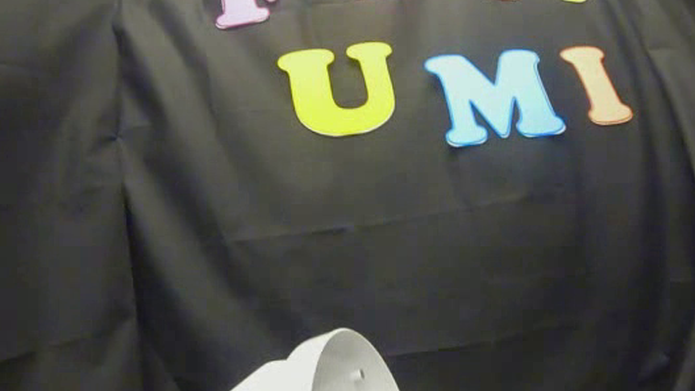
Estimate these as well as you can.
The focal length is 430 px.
From the lens, point <171, 252> is about 1028 millimeters away.
Ranking point <19, 125> and point <178, 107> by depth, the farther comes out as point <178, 107>.
The image puts point <286, 300> at a depth of 1019 millimeters.
Along the camera's viewing axis, point <79, 213> is 908 millimeters out.
Seen from the camera, point <621, 154> lies at a depth of 1109 millimeters.
In this image, the depth of point <234, 248> is roughly 1045 millimeters.
